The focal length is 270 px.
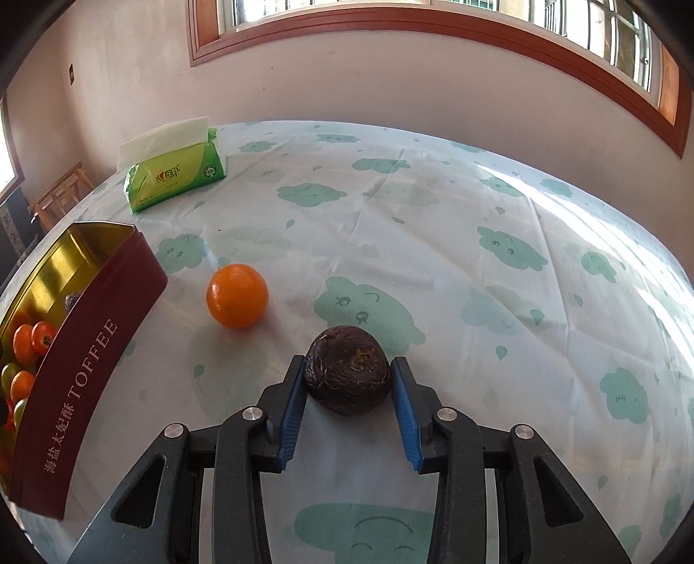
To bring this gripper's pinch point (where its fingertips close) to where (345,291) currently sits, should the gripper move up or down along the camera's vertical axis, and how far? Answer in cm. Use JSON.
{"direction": "up", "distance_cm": 3.8}

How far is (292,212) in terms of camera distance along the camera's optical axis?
21.7 centimetres

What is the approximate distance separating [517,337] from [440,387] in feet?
0.203

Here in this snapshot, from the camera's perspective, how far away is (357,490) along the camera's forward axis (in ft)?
0.299

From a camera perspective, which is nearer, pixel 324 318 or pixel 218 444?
pixel 218 444

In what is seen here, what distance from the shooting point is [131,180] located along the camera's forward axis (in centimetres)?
22.2

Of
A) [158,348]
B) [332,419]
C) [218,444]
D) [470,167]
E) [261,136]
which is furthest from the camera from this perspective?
[261,136]

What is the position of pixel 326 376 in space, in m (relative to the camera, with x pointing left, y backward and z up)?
(0.008, -0.101, -0.033)

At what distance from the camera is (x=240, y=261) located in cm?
17.9

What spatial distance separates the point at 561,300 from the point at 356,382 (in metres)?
0.167

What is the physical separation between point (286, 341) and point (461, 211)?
0.613 feet

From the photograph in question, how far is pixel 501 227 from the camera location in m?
0.208

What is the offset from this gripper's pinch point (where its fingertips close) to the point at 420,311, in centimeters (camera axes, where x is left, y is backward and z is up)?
(-4.1, -2.1, 2.6)

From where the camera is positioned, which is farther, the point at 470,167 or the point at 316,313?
the point at 470,167

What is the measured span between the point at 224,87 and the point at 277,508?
1.008 meters

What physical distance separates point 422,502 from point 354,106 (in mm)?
738

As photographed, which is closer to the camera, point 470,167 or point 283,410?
point 283,410

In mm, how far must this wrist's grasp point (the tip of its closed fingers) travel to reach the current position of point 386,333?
28

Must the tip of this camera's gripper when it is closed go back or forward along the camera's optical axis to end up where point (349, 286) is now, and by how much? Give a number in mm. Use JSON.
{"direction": "forward", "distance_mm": 34}

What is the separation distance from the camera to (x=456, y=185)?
25.4 cm

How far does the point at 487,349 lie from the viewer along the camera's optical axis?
0.133 meters

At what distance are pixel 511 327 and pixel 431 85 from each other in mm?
591

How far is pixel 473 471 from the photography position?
0.051 metres

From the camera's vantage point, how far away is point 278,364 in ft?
0.427

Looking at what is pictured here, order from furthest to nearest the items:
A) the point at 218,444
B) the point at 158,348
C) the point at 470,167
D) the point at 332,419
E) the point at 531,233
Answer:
the point at 470,167 > the point at 531,233 > the point at 158,348 > the point at 332,419 > the point at 218,444

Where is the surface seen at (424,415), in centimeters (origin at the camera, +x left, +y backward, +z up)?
(-2.5, -7.7, -3.9)

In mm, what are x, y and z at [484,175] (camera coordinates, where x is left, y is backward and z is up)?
(-170, -278, 147)
